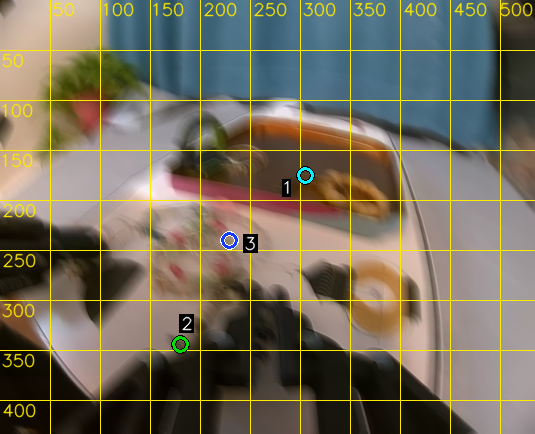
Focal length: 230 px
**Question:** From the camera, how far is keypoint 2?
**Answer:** Its depth is about 103 mm.

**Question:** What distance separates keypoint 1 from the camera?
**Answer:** Looks like 262 mm.

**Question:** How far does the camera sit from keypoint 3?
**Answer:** Approximately 161 mm.

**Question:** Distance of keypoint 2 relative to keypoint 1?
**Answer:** Around 217 mm, point to point.

